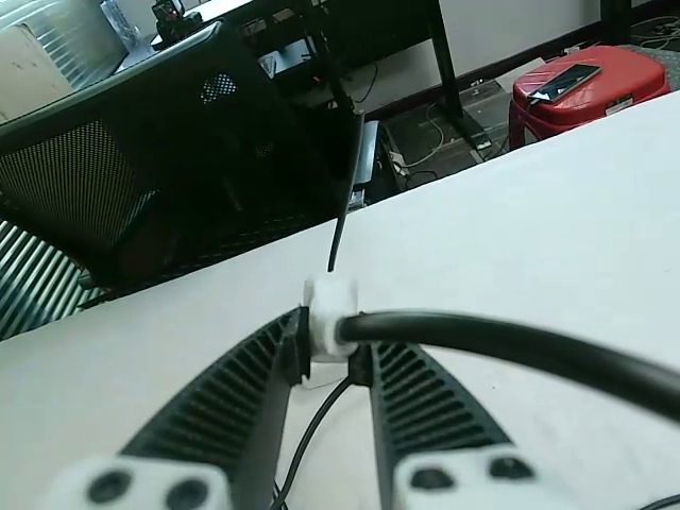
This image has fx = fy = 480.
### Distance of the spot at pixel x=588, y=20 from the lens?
The spot at pixel x=588, y=20 appears at a camera distance of 210.0 centimeters.

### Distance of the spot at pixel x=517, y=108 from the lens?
The spot at pixel x=517, y=108 appears at a camera distance of 131.0 centimeters.

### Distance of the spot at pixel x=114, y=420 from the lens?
The spot at pixel x=114, y=420 appears at a camera distance of 37.9 centimeters.

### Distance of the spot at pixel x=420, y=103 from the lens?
The spot at pixel x=420, y=103 appears at a camera distance of 224.3 centimeters.

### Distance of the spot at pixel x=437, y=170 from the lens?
The spot at pixel x=437, y=170 appears at a camera distance of 182.0 centimeters.

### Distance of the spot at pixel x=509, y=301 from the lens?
The spot at pixel x=509, y=301 appears at a camera distance of 33.9 centimeters.

